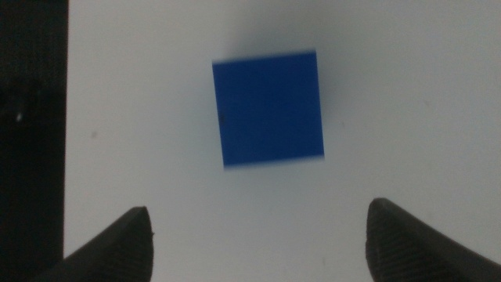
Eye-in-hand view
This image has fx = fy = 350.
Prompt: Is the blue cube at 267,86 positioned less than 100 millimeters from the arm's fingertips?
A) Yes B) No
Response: A) Yes

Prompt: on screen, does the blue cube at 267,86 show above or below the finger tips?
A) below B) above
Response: B) above

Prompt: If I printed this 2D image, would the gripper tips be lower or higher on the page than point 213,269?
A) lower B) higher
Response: B) higher

